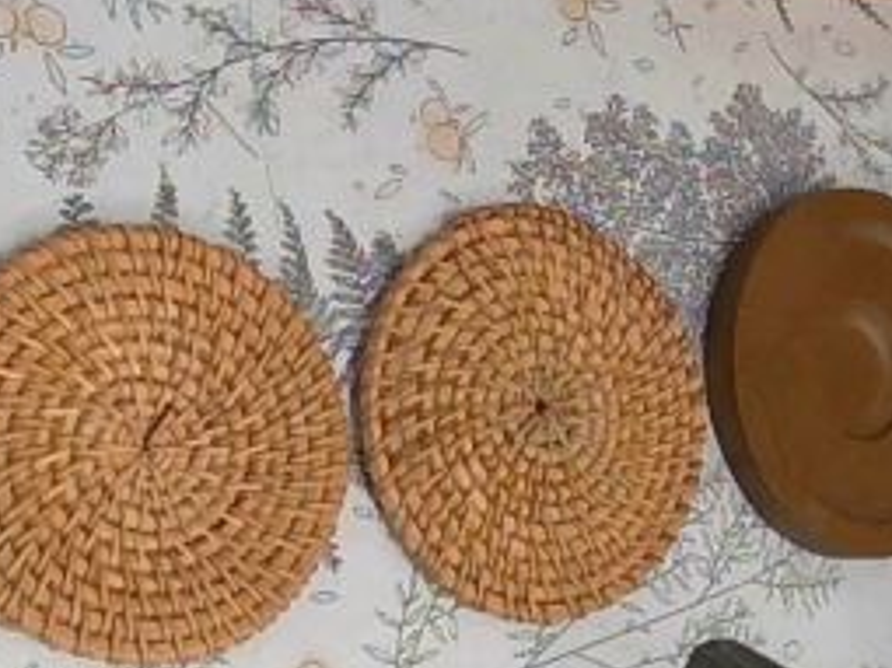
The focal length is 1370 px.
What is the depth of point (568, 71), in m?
0.365
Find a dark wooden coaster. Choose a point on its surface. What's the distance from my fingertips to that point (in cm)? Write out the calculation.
Where the fingertips would meet: pixel (265, 661), depth ≈ 14.9 cm
Dark wooden coaster: pixel (844, 358), depth ≈ 39.9 cm
Ahead = object depth - fingertip depth = 39.9 - 14.9 = 25.0 cm
Right of the fingertips ≈ 16.4 cm
Down from the fingertips ≈ -5.8 cm
Straight-line distance = √(ahead² + right² + down²) = √(25.0² + 16.4² + (-5.8)²) = 30.5 cm
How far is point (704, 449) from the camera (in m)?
0.372
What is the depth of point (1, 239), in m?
0.294
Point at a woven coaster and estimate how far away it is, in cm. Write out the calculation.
Location: (131, 421)
Opposite edges: (64, 648), (199, 243)
Apparent span = √((199 - 64)² + (648 - 243)²) = 427 px
True span ≈ 9.5 cm
Depth = focal length × true span / apparent span = 1370 × 9.5 / 427 = 30.5 cm
